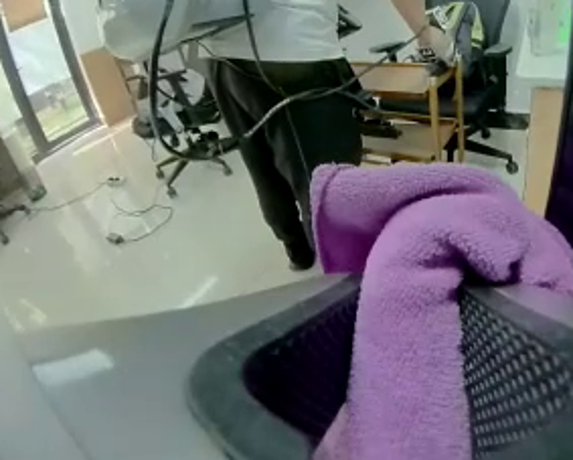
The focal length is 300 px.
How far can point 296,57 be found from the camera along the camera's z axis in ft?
1.765

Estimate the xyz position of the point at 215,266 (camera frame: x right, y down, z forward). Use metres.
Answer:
(-0.320, 0.167, 1.517)

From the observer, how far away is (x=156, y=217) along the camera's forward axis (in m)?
1.964

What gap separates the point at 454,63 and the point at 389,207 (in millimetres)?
920

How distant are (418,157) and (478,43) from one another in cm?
68.9

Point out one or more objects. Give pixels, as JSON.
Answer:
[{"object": "cloth", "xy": [410, 379]}]

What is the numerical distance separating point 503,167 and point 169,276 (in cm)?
166.7

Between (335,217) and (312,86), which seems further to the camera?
(312,86)

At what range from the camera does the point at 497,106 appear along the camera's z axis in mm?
946

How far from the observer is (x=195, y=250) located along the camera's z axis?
5.373 ft

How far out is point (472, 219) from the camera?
0.245 feet

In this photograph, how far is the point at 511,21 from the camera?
3.119 ft

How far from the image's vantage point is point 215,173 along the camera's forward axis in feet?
6.801

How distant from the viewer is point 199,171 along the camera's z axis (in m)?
2.168

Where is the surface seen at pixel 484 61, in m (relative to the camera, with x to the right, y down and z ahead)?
(0.735, -0.632, 0.867)

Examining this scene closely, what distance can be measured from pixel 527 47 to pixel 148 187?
7.793 ft

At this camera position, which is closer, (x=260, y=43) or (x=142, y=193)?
(x=260, y=43)

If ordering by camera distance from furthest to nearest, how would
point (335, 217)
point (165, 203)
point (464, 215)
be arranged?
point (165, 203) → point (335, 217) → point (464, 215)
